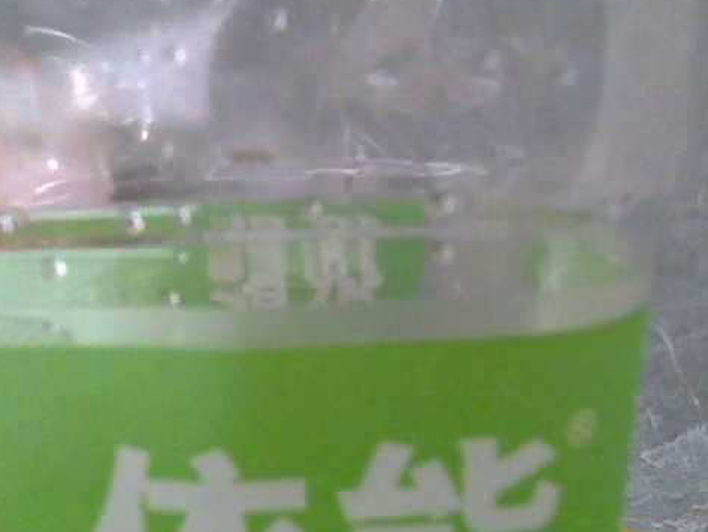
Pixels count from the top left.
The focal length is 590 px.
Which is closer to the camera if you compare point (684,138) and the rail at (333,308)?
Not in the image.

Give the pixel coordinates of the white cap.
White cap not found.

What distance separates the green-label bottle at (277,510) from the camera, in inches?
About 1.8 inches.

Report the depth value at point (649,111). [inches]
About 7.5 inches.

